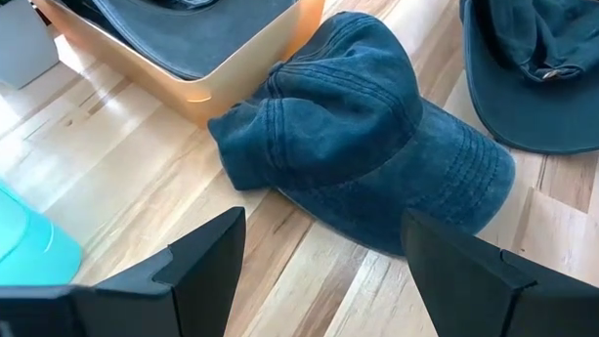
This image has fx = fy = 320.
<question>How much distance separates the camera from the surface at (32, 290)?
A: 2 centimeters B: 6 centimeters C: 3 centimeters</question>
<answer>C</answer>
<question>What is the depth value of the surface at (24, 78)?
A: 9 centimeters B: 14 centimeters C: 30 centimeters D: 21 centimeters</question>
<answer>C</answer>
<question>Of the surface at (381, 322) and the surface at (41, 81), is the latter farther from the camera?
A: Yes B: No</question>
<answer>A</answer>
<question>What is the Euclidean distance between the surface at (41, 81) and the surface at (32, 290)?
A: 80 centimeters B: 38 centimeters C: 18 centimeters D: 8 centimeters</question>
<answer>B</answer>
<question>Can you estimate how far the surface at (381, 322) is from the surface at (24, 78)?
A: 39 centimeters B: 94 centimeters C: 25 centimeters D: 60 centimeters</question>
<answer>A</answer>
